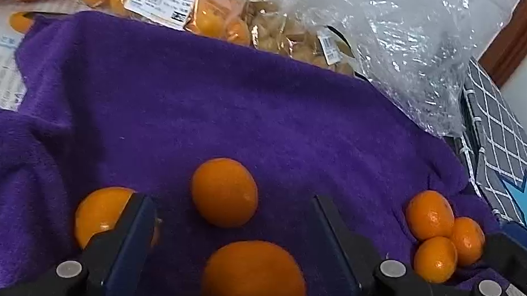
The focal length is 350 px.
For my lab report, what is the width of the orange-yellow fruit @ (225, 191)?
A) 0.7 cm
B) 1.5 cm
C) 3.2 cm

C)

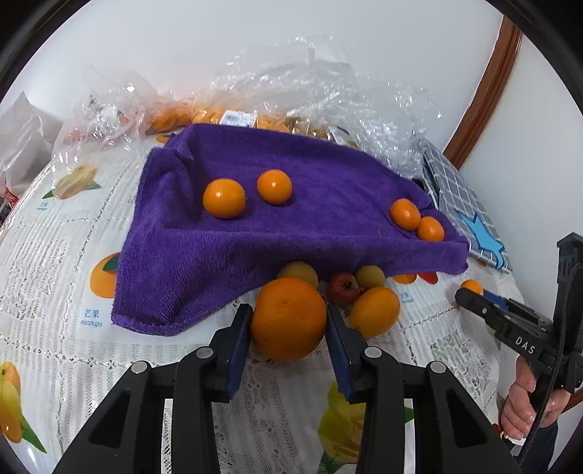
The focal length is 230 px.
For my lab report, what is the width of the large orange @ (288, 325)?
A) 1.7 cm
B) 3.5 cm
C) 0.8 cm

B)

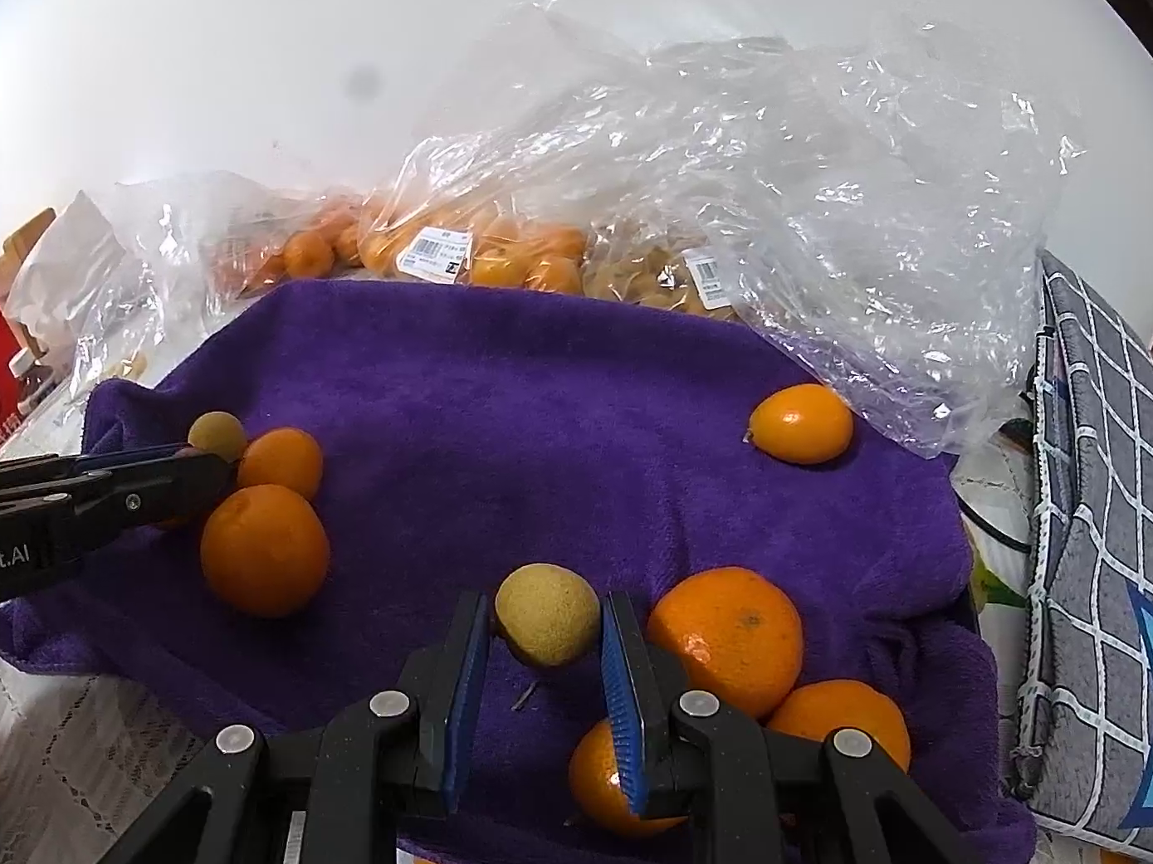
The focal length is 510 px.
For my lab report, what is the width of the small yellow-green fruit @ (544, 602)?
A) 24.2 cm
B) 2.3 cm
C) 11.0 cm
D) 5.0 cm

B)

